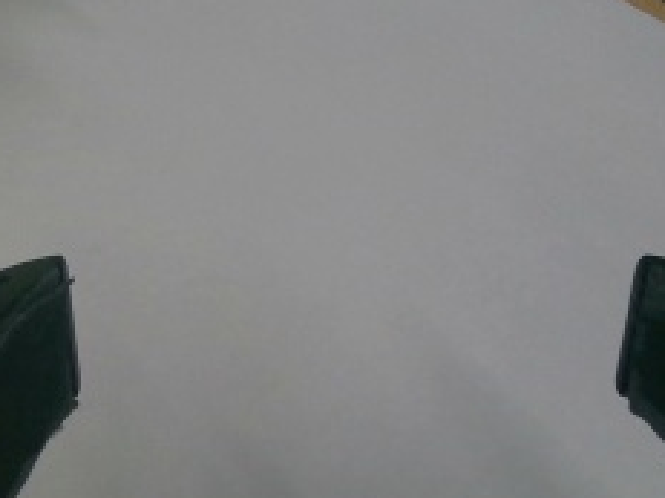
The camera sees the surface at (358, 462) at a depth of 148 mm.
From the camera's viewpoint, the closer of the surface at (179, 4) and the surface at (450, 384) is the surface at (450, 384).
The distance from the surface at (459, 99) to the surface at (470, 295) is 110 mm.
